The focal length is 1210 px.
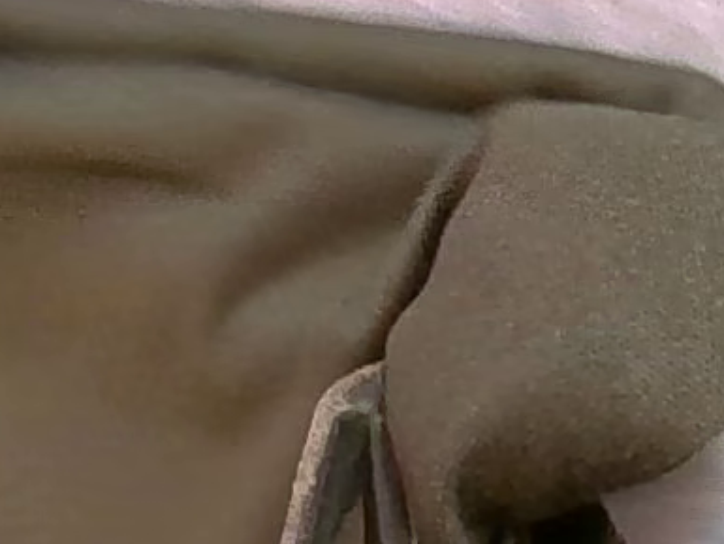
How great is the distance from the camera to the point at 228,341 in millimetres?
130

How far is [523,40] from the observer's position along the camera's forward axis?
130mm

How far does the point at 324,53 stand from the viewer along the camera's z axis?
0.132m

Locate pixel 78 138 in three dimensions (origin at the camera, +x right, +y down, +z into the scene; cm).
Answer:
(-3.1, -1.4, 13.4)

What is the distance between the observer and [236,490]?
5.18 inches

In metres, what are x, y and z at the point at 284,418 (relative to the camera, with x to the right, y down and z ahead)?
(-0.009, 0.016, 0.129)

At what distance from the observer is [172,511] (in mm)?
134

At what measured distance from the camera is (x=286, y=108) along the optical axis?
5.09 inches

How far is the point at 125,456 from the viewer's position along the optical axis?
0.137m

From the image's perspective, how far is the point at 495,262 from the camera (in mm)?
113

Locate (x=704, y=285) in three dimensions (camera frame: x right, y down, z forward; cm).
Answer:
(3.0, 0.1, 10.7)

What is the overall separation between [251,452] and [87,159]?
3.7 cm

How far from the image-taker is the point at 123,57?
0.138m
